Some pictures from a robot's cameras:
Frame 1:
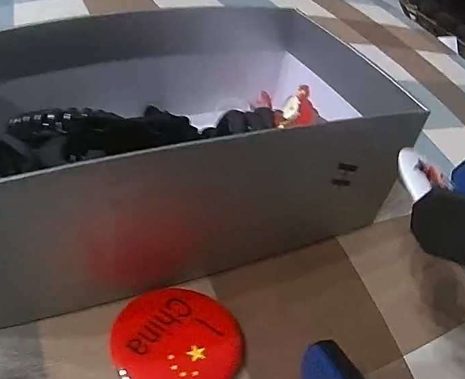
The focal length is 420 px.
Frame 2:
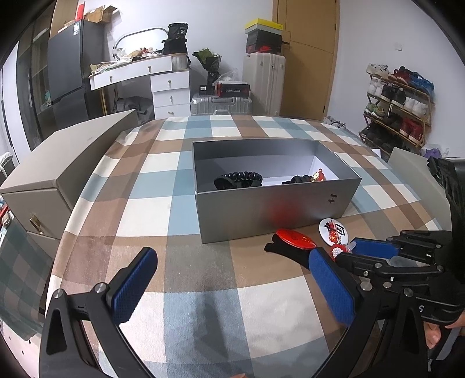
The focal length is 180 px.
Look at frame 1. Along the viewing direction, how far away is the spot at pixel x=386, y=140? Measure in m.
0.148 m
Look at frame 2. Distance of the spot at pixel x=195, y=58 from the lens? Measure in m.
1.377 m
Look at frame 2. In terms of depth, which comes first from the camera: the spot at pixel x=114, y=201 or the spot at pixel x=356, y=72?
the spot at pixel x=114, y=201
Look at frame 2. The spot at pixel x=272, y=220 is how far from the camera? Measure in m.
0.171 m
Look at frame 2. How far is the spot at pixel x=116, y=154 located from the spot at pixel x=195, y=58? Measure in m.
1.714 m
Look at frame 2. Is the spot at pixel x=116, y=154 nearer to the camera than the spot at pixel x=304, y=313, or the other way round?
the spot at pixel x=304, y=313
